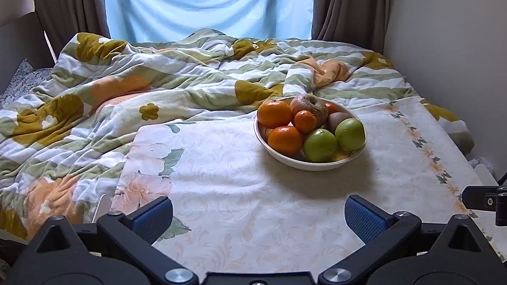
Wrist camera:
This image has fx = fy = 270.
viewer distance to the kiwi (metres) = 0.440
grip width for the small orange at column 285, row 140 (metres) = 0.050
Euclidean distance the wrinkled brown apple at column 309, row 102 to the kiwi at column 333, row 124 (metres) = 0.054
